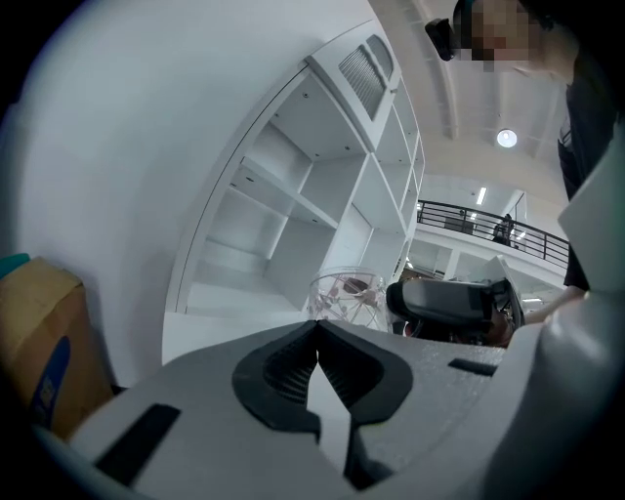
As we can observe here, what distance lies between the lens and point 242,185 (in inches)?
11.70

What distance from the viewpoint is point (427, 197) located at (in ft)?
12.95

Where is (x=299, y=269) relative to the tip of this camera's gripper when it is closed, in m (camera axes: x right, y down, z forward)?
(-0.049, 0.002, 0.303)

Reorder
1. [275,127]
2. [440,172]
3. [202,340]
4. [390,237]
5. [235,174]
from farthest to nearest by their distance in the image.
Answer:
[440,172]
[390,237]
[275,127]
[235,174]
[202,340]

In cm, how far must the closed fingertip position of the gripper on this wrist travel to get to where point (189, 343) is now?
18.1

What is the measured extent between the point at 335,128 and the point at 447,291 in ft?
1.41

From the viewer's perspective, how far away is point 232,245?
438mm

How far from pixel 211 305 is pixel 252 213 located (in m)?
0.31

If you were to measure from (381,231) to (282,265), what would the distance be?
2.667ft

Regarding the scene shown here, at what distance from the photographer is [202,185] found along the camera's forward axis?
0.16 m

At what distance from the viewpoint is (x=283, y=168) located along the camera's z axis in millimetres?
472

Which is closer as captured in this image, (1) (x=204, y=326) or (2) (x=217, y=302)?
(1) (x=204, y=326)

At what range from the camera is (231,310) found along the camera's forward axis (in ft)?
0.84

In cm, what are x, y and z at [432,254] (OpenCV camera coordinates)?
(382.3, 15.9, 402.2)

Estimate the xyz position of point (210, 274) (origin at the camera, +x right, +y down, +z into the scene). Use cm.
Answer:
(-26.6, 6.6, 33.3)

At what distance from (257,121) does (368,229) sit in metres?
0.96

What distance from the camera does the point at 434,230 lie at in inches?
129.80

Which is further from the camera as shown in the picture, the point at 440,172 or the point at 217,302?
the point at 440,172

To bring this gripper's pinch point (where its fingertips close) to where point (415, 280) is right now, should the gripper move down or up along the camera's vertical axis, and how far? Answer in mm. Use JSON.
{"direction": "up", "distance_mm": 29}

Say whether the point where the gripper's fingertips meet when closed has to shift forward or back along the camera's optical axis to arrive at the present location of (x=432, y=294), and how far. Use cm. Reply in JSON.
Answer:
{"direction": "back", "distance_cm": 1.9}

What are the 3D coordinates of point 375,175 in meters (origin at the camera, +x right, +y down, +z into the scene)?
(0.220, -0.265, 0.472)

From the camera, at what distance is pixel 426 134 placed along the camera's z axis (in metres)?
3.51

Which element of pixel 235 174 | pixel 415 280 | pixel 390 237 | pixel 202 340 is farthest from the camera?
pixel 390 237

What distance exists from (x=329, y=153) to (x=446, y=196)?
5411 millimetres

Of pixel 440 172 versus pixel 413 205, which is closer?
pixel 413 205

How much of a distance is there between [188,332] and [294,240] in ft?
1.17

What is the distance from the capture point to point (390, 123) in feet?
1.63
